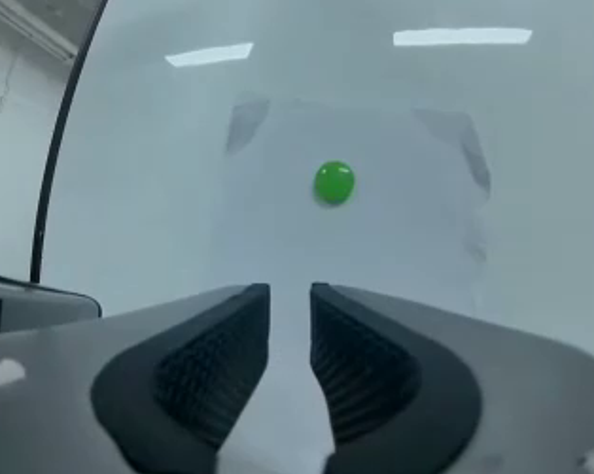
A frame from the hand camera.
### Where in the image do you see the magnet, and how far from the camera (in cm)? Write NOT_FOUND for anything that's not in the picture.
<335, 182>, 21.3 cm

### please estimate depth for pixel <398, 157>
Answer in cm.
20.8

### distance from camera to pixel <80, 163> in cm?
26.7

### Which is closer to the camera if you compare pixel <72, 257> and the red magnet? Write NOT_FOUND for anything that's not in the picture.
NOT_FOUND

